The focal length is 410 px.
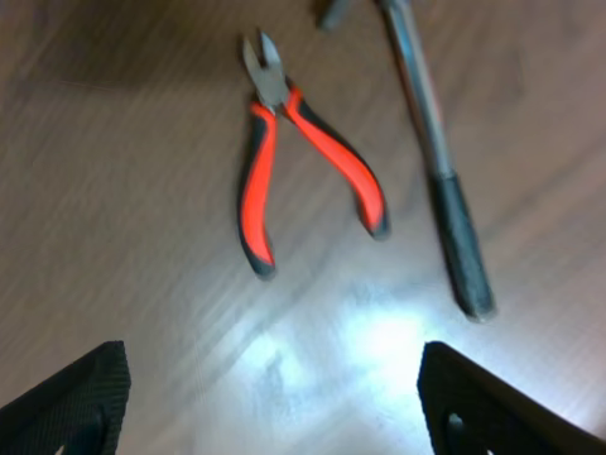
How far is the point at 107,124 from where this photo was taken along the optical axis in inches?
7.15

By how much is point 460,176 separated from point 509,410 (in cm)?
16.3

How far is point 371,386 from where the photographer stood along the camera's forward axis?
235mm

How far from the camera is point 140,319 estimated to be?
0.677ft

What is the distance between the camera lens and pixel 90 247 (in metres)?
0.194

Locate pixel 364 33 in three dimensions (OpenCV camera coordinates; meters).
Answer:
(0.028, -0.088, 0.188)

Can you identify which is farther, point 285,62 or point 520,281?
point 520,281

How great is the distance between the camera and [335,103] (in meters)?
0.194

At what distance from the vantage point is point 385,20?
0.618 feet

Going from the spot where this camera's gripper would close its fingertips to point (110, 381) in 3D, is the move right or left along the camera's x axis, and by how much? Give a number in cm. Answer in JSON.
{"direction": "left", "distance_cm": 3.3}

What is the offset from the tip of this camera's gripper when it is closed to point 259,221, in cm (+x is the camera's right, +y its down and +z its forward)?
(-1.3, -3.7, 9.9)

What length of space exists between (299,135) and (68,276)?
0.134 meters

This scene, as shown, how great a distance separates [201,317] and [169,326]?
17 mm

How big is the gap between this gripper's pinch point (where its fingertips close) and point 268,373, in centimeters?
13.8

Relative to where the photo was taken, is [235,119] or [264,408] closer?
[235,119]

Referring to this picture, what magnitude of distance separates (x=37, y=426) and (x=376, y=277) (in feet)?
0.587

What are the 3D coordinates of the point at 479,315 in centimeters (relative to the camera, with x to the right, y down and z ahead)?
(9.3, 4.6, 22.4)

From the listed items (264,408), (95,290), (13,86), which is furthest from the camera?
(264,408)

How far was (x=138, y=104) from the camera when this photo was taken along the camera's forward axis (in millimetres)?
182

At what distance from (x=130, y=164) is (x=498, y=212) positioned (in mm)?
186

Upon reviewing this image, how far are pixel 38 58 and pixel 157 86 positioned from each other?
0.173ft

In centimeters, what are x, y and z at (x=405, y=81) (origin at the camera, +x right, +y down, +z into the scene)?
(4.8, -6.8, 19.5)

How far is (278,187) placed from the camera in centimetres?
20.0

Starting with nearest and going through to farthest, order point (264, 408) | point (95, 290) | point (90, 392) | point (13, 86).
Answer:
point (90, 392)
point (13, 86)
point (95, 290)
point (264, 408)

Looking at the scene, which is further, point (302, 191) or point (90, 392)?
point (302, 191)

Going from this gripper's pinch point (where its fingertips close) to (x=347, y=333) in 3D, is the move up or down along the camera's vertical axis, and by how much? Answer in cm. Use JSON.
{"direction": "down", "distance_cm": 2.3}

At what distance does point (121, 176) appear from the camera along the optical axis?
18.8cm
